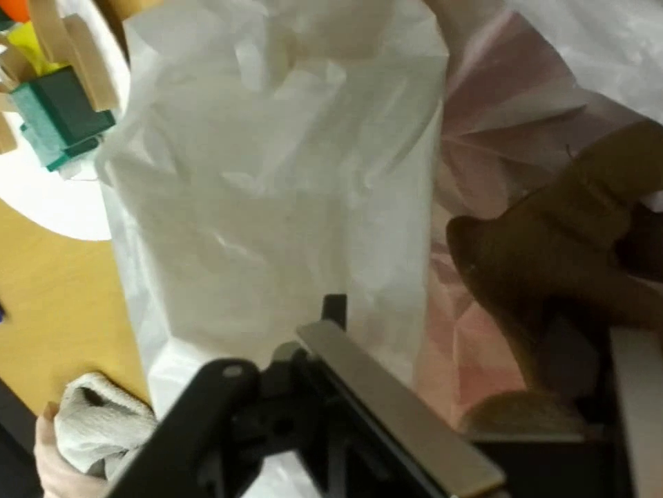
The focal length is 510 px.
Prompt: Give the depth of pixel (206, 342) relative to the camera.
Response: 16.2 cm.

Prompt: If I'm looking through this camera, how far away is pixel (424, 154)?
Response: 15.3 cm.

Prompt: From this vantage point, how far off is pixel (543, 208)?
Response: 14.2 cm.

